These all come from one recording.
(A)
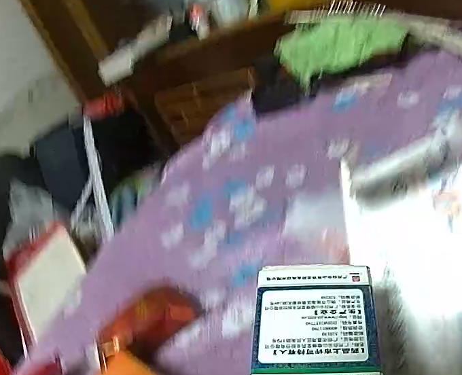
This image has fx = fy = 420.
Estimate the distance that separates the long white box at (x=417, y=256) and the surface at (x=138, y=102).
1.217 m
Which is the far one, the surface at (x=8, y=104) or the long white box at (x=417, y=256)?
the surface at (x=8, y=104)
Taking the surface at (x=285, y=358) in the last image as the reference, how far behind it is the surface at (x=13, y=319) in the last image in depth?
0.755 m
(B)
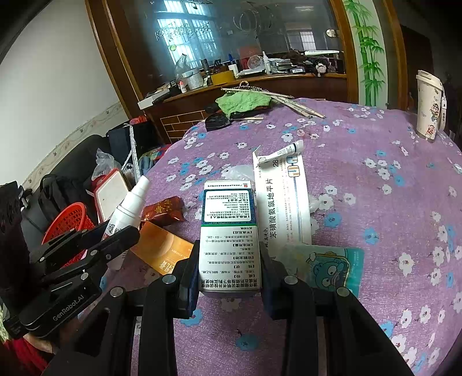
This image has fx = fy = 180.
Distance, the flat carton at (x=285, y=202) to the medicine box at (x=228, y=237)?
0.082 m
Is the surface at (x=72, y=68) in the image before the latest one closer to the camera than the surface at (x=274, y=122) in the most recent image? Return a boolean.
false
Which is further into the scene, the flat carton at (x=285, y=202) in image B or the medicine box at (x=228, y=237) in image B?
the flat carton
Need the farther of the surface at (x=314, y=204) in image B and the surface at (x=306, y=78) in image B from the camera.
the surface at (x=306, y=78) in image B
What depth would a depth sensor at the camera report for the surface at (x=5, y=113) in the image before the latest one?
1.439 m
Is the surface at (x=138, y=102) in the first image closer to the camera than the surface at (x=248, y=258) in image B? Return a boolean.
false
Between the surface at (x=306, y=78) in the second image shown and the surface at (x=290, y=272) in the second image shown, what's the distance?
0.708 m
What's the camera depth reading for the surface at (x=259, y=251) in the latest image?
0.097 m
